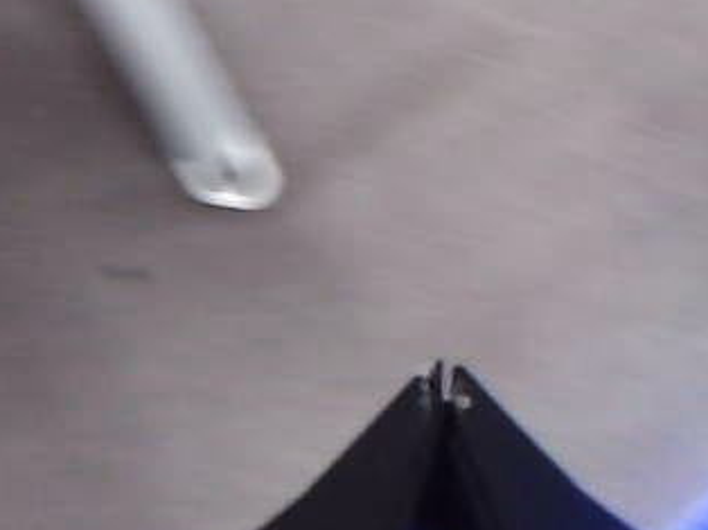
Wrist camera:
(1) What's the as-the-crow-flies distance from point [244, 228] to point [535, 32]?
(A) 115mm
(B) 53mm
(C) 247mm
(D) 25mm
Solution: A
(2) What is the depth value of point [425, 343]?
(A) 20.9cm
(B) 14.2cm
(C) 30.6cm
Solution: C
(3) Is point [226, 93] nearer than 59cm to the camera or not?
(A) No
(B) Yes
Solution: B
